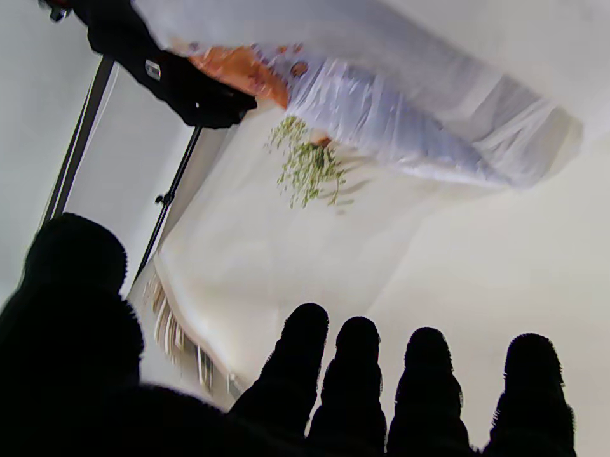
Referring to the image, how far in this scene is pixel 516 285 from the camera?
0.36m

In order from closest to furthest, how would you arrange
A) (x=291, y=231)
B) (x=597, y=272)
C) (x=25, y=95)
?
(x=597, y=272)
(x=291, y=231)
(x=25, y=95)

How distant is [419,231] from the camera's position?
43.3 centimetres

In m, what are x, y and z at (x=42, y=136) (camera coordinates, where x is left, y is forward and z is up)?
(0.779, 1.038, 0.274)

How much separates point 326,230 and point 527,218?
243 millimetres

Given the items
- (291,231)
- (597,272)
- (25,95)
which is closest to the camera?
(597,272)

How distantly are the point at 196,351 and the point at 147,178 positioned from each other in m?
0.81

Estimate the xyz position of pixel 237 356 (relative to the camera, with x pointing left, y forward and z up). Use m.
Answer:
(0.105, 0.538, -0.199)

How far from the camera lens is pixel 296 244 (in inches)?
20.66

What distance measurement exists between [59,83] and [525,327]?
1.25m

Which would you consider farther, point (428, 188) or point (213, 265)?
point (213, 265)

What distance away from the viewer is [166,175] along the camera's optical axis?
1272 millimetres

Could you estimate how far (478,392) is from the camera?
334mm

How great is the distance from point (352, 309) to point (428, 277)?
9.8 centimetres

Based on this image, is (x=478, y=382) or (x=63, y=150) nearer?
(x=478, y=382)

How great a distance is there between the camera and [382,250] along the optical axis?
0.43m

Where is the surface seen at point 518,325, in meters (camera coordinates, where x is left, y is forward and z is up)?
(-0.213, 0.340, -0.098)

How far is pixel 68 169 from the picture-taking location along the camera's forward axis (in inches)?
43.95

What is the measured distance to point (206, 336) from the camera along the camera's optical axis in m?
0.61

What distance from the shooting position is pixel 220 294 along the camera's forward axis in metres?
0.61

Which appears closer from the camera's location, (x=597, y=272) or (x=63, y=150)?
(x=597, y=272)

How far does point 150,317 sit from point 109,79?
0.73 m

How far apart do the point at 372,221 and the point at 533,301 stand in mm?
195
